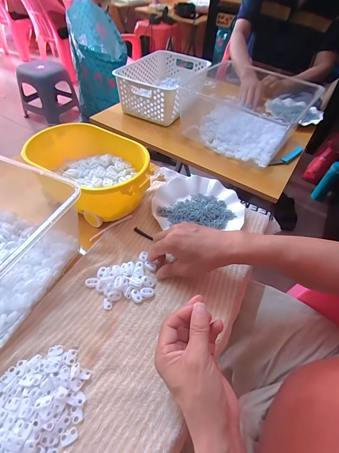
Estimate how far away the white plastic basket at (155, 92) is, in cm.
78.9
